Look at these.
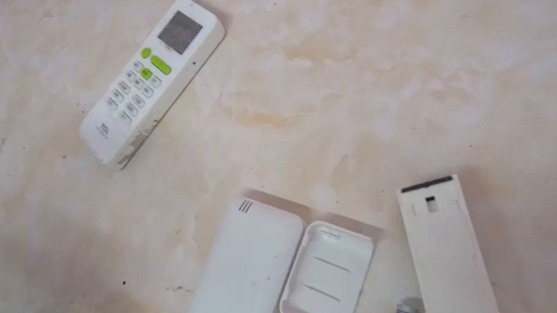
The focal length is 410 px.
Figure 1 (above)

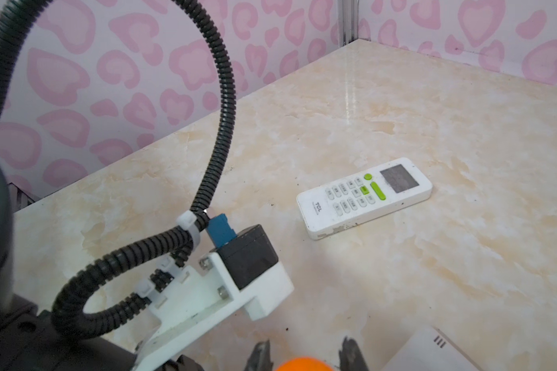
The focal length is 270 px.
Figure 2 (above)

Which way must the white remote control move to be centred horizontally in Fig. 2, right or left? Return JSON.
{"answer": "left"}
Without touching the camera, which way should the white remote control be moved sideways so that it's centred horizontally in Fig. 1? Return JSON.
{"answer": "right"}
